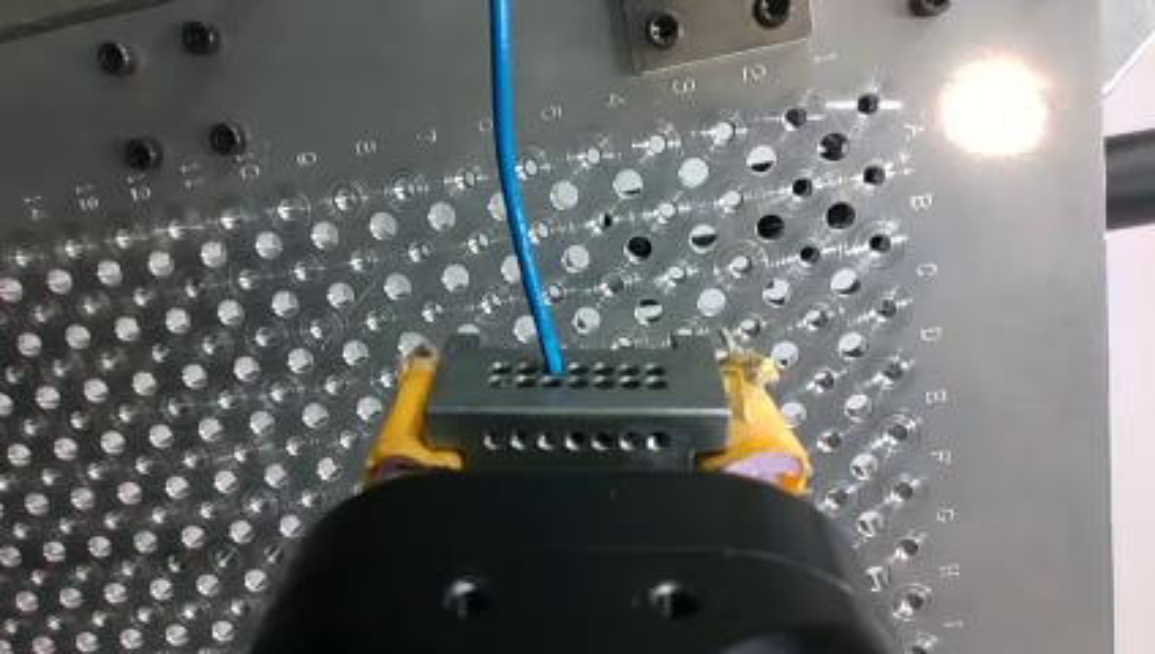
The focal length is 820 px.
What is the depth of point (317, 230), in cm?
28.9
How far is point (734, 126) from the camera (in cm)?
26.2
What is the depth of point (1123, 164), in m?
0.28
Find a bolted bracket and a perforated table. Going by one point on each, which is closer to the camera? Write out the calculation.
Bolted bracket: at (715, 28), depth: about 25.4 cm
Perforated table: at (205, 410), depth: about 31.1 cm
Depths: 25.4 < 31.1
Answer: bolted bracket
